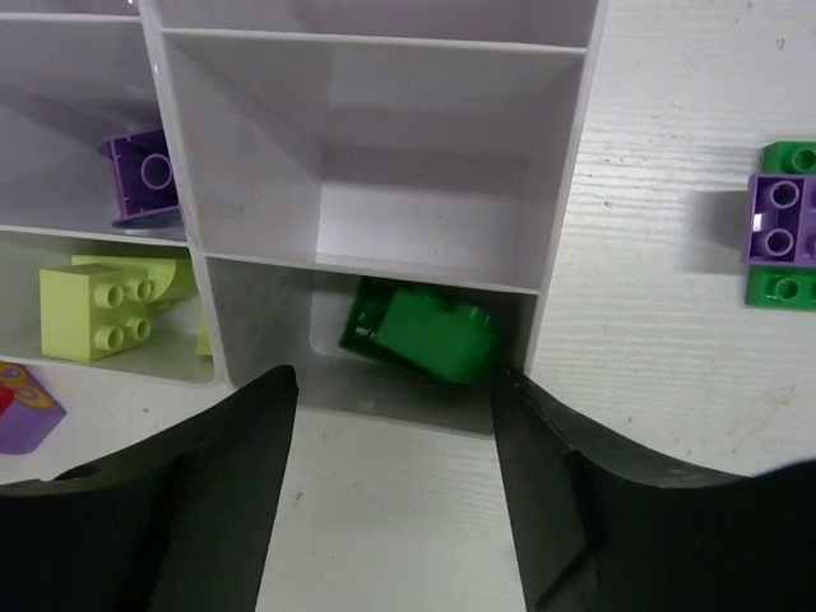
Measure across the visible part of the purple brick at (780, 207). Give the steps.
Physical span ~ 3.1 cm
Edge pixels: (779, 264), (782, 175)
Span in the image = sqrt((782 - 779)**2 + (264 - 175)**2) = 89 px
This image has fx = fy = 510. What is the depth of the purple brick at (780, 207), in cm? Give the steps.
Depth = focal length * physical span / span in the image = 510 * 3.1 / 89 = 17.8 cm
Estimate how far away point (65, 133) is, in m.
0.199
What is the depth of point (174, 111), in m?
0.120
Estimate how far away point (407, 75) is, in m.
0.123
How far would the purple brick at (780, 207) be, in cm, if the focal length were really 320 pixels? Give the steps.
Depth = focal length * physical span / span in the image = 320 * 3.1 / 89 = 11.1 cm
